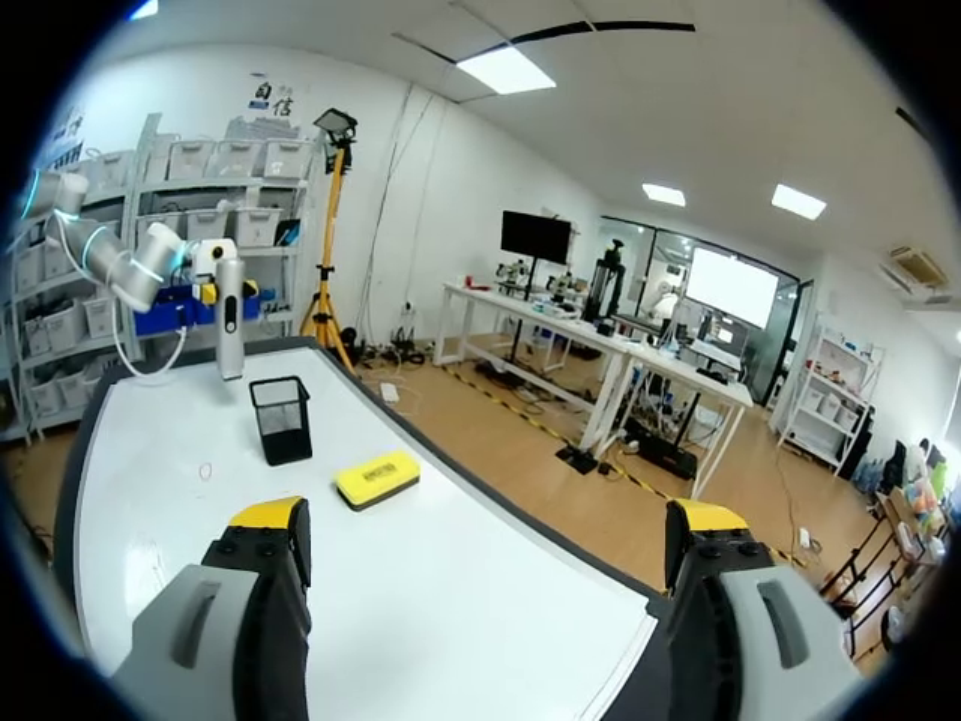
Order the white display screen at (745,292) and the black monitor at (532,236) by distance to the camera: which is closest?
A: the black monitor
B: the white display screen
B
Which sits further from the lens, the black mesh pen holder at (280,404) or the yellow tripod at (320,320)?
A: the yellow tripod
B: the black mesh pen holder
A
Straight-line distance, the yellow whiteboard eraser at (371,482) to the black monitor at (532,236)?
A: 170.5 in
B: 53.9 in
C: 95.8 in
C
